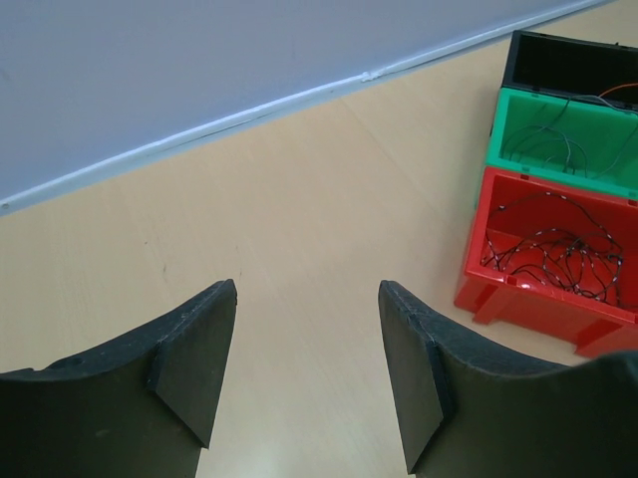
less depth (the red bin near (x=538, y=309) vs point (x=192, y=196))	the red bin near (x=538, y=309)
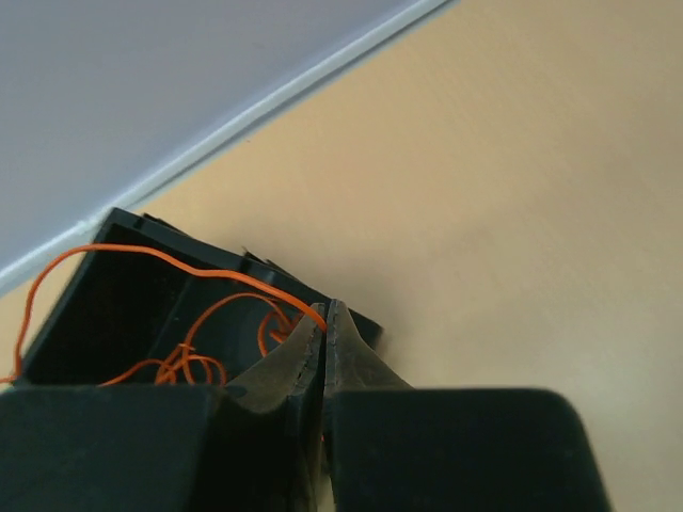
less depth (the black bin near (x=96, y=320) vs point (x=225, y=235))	the black bin near (x=96, y=320)
